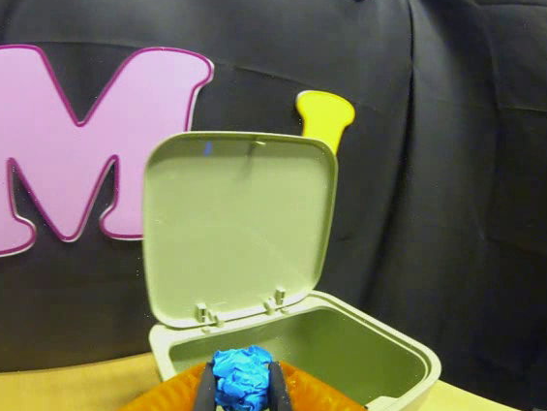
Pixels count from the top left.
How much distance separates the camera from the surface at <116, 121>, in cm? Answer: Approx. 34.5 cm.
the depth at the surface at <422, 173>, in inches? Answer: Approx. 27.3 in.
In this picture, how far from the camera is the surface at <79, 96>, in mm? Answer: Approx. 306 mm.
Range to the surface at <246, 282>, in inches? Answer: Approx. 11.1 in.
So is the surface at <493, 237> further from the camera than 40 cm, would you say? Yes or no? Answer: Yes.
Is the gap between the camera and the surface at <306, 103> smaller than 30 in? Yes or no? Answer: Yes.
